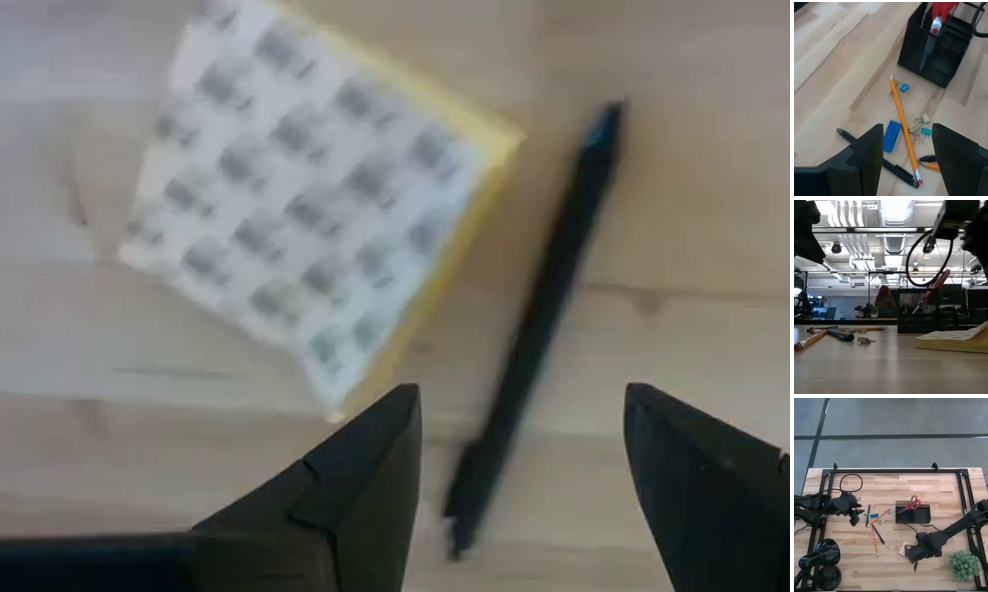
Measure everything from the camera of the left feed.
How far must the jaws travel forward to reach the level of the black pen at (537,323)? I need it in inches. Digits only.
1.7

